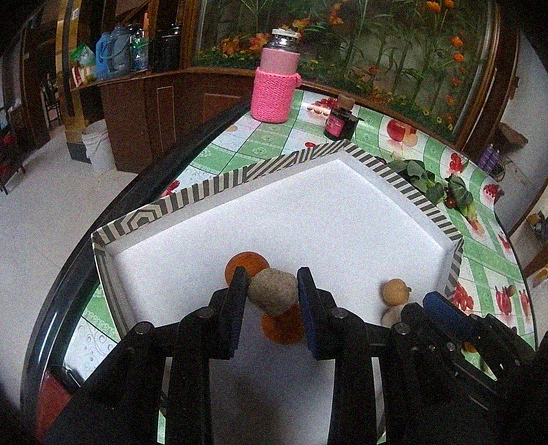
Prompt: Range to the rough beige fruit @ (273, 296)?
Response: Approximately 10.8 centimeters

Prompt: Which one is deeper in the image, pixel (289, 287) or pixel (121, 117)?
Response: Pixel (121, 117)

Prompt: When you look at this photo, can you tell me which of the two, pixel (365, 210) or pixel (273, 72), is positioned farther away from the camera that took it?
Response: Pixel (273, 72)

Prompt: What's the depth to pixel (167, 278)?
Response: Approximately 14.2 centimeters

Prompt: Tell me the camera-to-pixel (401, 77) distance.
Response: Approximately 83.6 centimeters

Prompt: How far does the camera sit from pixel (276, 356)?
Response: Approximately 12.1 centimeters

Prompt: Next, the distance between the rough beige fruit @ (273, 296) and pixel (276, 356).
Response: Approximately 5.1 centimeters

